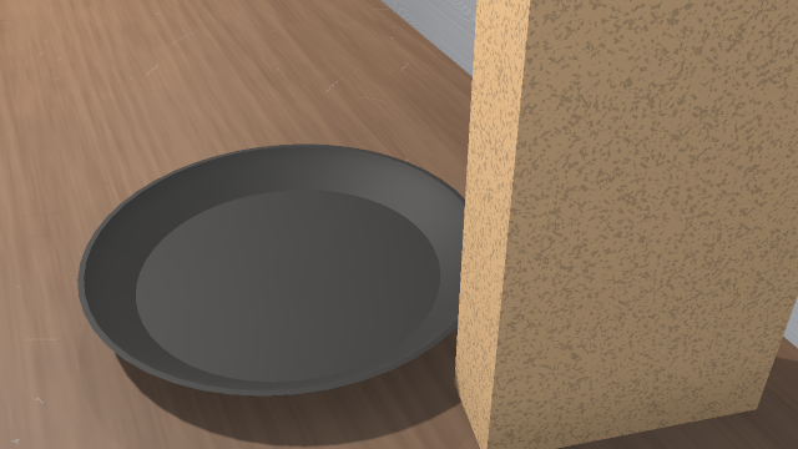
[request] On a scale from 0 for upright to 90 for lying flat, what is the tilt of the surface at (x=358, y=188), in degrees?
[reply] 56°
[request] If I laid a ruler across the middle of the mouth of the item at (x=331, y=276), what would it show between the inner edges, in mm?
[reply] 189 mm
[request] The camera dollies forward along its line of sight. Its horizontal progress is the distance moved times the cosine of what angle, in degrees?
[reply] 36°
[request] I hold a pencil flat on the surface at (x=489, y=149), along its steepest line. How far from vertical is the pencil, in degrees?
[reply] 0°
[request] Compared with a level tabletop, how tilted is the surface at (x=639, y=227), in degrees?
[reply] 90°
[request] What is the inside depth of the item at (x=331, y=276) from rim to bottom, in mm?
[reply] 16 mm
